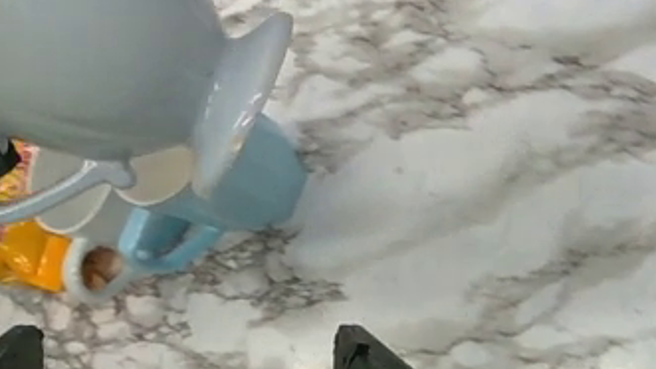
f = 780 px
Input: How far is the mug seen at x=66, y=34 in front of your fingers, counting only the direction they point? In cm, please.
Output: 9.6 centimeters
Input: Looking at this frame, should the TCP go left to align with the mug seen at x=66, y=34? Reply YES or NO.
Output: YES
